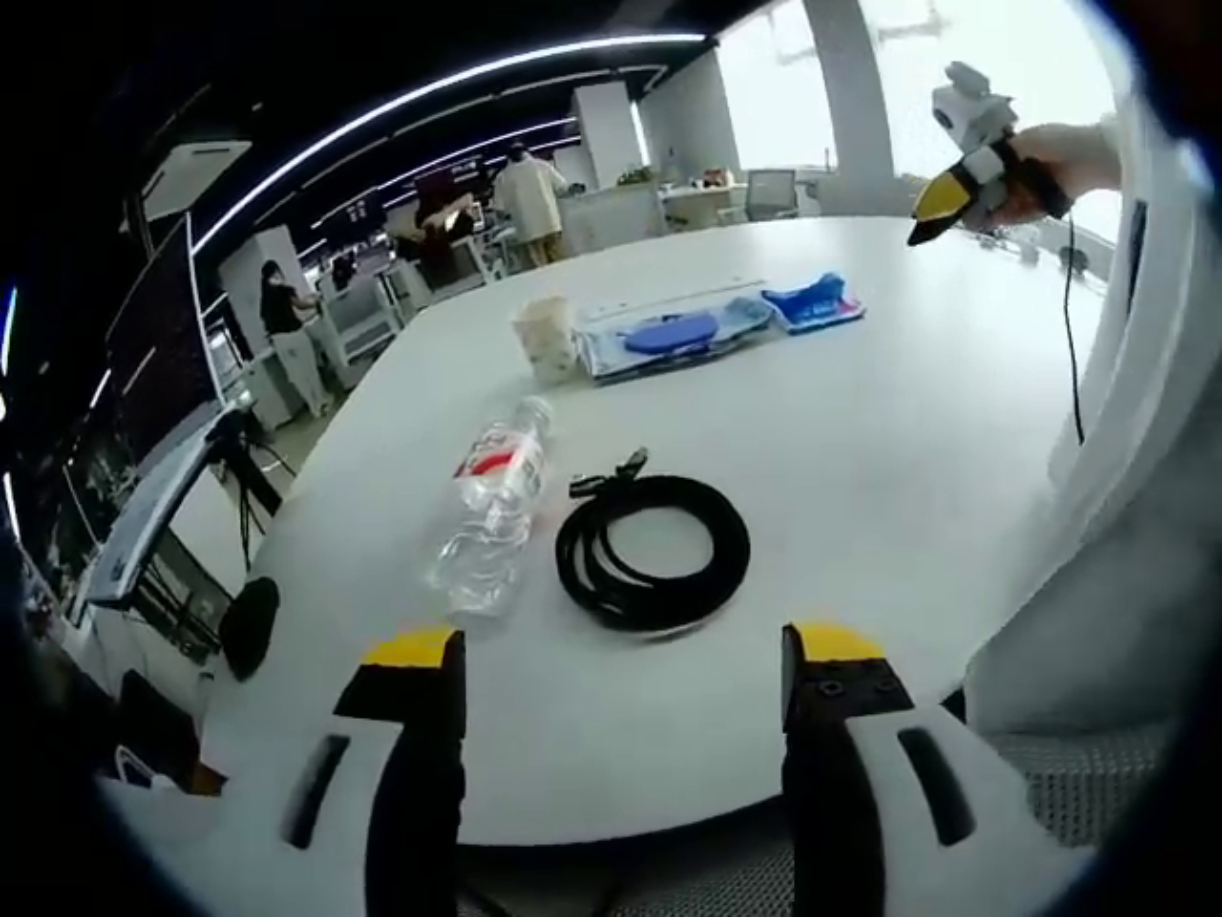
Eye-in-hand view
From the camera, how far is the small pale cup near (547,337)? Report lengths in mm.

382 mm

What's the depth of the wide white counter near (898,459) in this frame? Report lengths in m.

0.237 m

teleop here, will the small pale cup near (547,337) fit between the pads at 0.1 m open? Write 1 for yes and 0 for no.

1

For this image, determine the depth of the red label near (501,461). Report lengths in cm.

24.1 cm

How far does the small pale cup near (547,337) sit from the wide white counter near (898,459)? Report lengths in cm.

32.9 cm

